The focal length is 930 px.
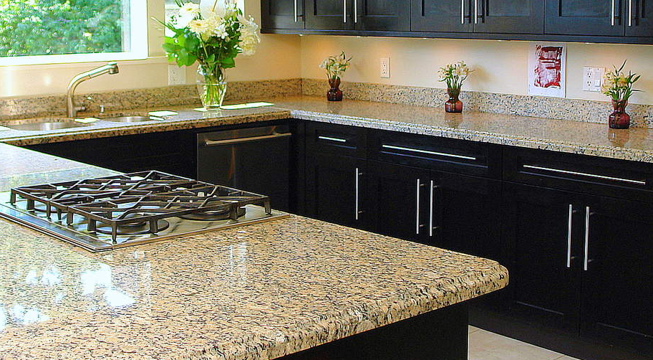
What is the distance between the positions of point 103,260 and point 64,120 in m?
2.61

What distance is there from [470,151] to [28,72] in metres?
2.15

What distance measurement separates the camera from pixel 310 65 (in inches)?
221

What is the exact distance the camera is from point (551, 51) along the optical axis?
441 centimetres

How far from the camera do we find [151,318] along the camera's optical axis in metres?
1.54

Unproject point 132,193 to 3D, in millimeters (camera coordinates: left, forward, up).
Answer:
(499, 2376, -34)

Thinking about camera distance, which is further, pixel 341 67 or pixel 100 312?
pixel 341 67

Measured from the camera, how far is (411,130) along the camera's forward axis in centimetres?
422

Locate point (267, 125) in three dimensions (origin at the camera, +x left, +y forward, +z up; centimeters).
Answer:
(30, 466, 27)

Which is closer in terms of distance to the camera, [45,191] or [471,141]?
[45,191]

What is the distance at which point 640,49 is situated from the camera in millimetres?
4135

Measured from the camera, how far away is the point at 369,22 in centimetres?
477

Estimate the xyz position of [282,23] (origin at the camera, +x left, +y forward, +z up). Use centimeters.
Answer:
(25, 525, 90)

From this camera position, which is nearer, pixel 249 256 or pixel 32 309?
pixel 32 309

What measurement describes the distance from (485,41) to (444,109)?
42cm

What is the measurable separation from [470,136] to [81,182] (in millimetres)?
1966

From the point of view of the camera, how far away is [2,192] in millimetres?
2596

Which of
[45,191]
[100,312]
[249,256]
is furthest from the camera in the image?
[45,191]

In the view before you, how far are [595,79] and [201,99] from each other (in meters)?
1.96

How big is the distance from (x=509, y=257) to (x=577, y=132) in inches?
23.6

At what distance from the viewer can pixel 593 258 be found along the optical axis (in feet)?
12.2

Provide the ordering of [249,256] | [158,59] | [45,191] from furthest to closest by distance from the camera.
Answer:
[158,59]
[45,191]
[249,256]

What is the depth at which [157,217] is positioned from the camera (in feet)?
6.91
